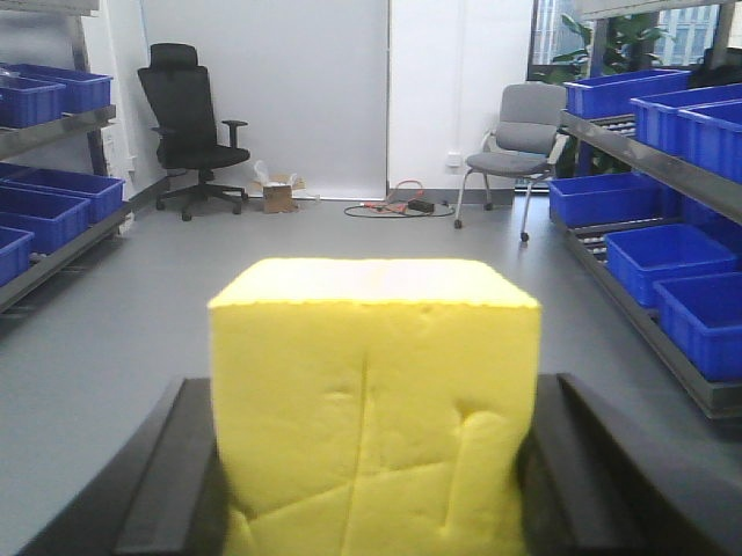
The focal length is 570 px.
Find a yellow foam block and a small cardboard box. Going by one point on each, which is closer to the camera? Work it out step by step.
Yellow foam block: pixel (377, 383), depth ≈ 8.2 cm
Small cardboard box: pixel (276, 197), depth ≈ 382.0 cm
Depths: 8.2 < 382.0
Answer: yellow foam block
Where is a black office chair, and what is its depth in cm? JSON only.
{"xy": [191, 122], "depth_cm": 379.8}
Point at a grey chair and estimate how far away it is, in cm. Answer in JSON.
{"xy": [510, 132], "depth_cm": 365.0}
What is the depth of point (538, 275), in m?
2.84
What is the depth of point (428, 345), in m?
0.08
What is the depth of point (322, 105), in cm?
395.4
